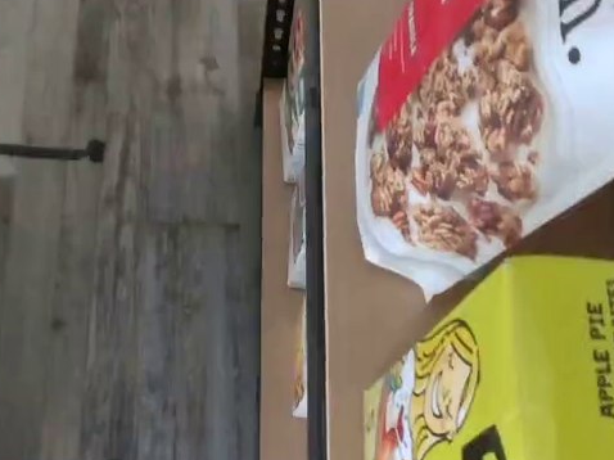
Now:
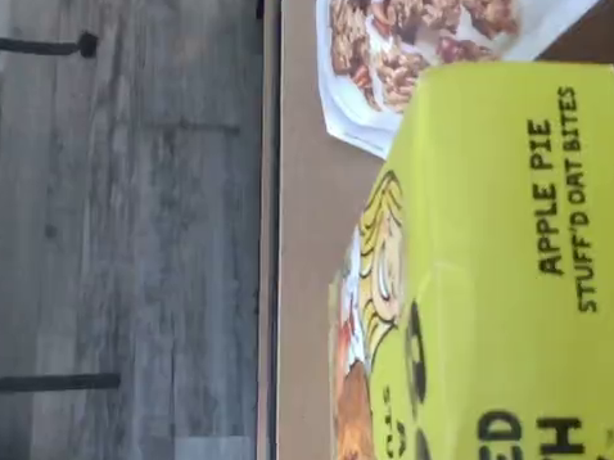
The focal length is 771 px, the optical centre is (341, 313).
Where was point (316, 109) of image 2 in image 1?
[353, 238]
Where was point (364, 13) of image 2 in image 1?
[403, 173]
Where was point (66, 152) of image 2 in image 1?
[74, 249]
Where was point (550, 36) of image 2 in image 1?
[563, 206]
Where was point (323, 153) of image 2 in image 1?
[361, 276]
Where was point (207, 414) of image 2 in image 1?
out of view
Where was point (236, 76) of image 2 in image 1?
[236, 177]
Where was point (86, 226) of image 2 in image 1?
[92, 319]
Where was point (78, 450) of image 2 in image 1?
out of view
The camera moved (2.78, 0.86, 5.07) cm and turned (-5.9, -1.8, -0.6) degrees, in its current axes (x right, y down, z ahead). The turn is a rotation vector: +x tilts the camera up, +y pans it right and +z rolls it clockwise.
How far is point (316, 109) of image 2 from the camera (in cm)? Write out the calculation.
Match in image 1: (353, 238)
Lens distortion: small
With the camera's turn undone = (353, 238) rotated by (5.9, 1.8, 0.6) degrees = (379, 157)
Disparity in x = 379 - 316 = 63 px
Pixels from centre = 379 - 341 = 38 px
Depth = (focal length * move right - pixels from centre * move ahead) / disparity = (771 * 2.78 - 38 * 5.07) / 63 = (2143.38 - 192.66) / 63 = 1950.72 / 63 = 31.0 cm
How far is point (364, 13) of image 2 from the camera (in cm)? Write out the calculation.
Match in image 1: (403, 173)
Lens distortion: small
With the camera's turn undone = (403, 173) rotated by (5.9, 1.8, 0.6) degrees = (431, 89)
Disparity in y = 89 - 13 = 76 px
Pixels from centre = 89 - 313 = -224 px
Depth = (focal length * move down - pixels from centre * move ahead) / disparity = (771 * 0.86 - (-224) * 5.07) / 76 = (663.06 - (-1135.68)) / 76 = 1798.74 / 76 = 23.7 cm
